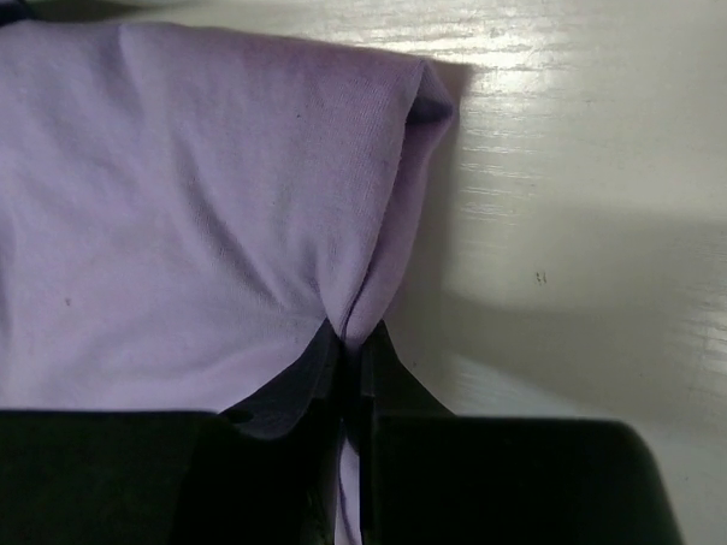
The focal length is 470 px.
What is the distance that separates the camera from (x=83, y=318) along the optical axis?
0.19 metres

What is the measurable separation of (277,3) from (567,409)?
14.4cm

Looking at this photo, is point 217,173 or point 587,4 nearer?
point 587,4

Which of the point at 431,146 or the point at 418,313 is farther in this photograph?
the point at 418,313

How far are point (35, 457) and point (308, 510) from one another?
0.04m

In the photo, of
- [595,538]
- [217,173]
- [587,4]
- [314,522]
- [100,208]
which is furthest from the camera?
[100,208]

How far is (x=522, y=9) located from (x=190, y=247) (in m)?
0.12

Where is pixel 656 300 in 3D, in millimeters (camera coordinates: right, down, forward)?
(72, 7, 113)

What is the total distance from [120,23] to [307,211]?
0.09 metres

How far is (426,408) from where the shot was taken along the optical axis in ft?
0.26

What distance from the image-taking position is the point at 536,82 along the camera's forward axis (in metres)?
0.11

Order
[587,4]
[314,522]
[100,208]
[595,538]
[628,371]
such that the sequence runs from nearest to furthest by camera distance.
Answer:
[595,538] → [314,522] → [587,4] → [628,371] → [100,208]

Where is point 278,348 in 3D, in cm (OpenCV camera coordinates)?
(-2.7, 2.4, 15.3)

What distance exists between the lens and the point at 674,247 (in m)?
0.11

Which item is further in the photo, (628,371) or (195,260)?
(195,260)

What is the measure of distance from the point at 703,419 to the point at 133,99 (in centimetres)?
19.1

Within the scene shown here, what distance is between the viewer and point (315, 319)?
0.15m

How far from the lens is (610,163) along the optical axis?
0.11 m

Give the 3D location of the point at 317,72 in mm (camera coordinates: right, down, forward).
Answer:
(-12, -54, 126)

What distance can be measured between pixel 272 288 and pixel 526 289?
76mm

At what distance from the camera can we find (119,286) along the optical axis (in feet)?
0.59

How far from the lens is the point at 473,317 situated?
139 millimetres

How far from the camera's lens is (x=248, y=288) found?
0.499ft
